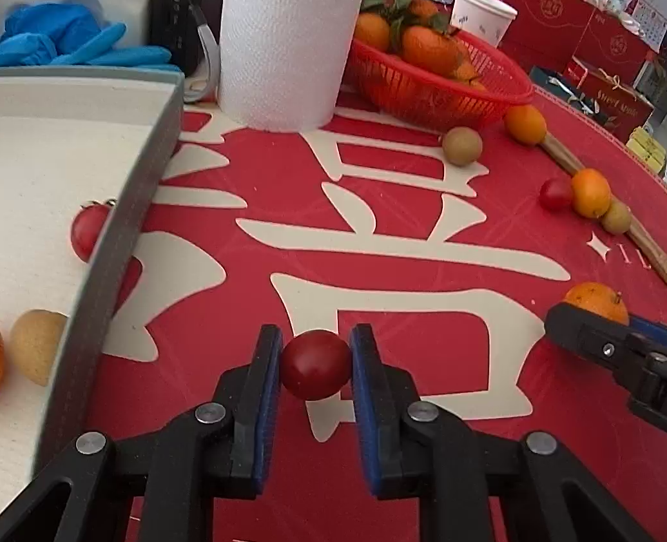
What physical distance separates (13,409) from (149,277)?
76 mm

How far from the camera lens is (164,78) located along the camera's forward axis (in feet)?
0.56

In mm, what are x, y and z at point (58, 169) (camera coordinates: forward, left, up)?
(159, 138, 49)

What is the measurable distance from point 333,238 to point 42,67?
0.19 metres

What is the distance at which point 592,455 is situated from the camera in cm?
13.8

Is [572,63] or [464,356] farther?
[572,63]

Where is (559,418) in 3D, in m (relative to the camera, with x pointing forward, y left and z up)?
(0.148, -0.101, -0.068)

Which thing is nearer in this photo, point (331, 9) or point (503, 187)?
point (331, 9)

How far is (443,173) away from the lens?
9.21 inches

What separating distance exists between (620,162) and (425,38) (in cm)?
30.2

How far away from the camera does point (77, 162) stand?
0.16 metres

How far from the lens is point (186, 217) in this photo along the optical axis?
167 millimetres

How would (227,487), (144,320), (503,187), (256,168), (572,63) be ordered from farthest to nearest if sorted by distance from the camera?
1. (572,63)
2. (503,187)
3. (256,168)
4. (144,320)
5. (227,487)

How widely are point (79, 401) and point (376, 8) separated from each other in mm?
279

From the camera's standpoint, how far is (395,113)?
25.4cm

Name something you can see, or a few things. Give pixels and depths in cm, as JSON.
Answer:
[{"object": "longan", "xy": [35, 347], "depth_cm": 9.1}, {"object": "red cherry tomato", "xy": [315, 365], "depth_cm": 10.3}, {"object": "grey tray", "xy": [109, 249], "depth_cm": 11.5}]

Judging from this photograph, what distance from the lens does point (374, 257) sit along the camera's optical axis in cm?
17.9

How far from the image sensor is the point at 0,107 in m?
0.16
